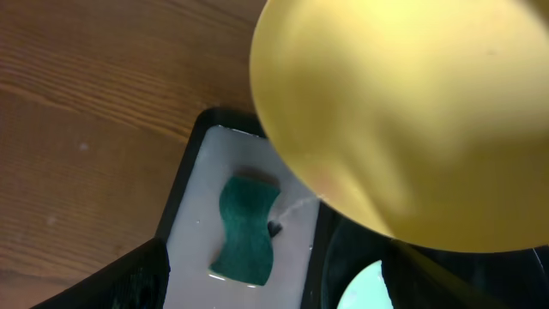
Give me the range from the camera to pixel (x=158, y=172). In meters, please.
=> 0.349 m
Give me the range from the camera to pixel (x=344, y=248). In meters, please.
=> 0.355 m
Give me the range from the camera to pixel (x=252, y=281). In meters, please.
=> 0.300 m
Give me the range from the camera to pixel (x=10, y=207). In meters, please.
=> 0.312 m
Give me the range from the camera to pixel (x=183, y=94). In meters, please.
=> 0.386 m
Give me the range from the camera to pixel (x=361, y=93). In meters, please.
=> 0.161 m
